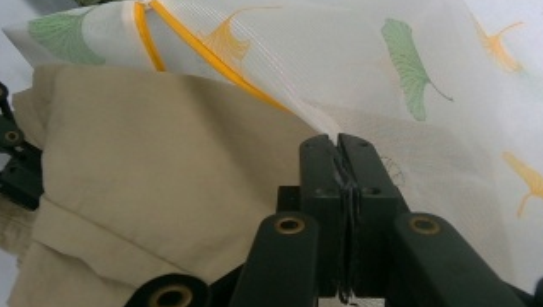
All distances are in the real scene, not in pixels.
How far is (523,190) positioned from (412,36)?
133 millimetres

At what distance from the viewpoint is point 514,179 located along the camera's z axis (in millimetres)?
223

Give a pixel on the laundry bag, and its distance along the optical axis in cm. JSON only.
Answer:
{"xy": [453, 92], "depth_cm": 25.3}

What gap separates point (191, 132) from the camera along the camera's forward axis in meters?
0.177

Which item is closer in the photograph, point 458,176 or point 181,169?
point 181,169

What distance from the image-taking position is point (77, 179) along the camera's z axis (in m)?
0.173

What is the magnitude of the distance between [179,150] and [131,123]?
0.028 meters

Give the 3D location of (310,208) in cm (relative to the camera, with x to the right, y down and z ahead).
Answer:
(0.9, 1.2, 8.0)

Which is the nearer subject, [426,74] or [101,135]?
[101,135]

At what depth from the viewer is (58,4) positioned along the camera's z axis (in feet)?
1.047

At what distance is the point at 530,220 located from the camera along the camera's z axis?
8.34 inches

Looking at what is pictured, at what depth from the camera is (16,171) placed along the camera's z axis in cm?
19.2

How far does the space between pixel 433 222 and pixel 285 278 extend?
0.032 meters

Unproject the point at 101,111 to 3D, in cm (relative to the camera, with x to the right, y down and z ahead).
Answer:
(-8.1, -2.0, 18.4)

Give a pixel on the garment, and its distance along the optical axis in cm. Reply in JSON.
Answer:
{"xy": [155, 171], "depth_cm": 17.2}

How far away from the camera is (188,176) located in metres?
0.171

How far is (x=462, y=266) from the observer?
0.057 meters

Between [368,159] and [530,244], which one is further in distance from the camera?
[530,244]

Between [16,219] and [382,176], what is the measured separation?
229 mm
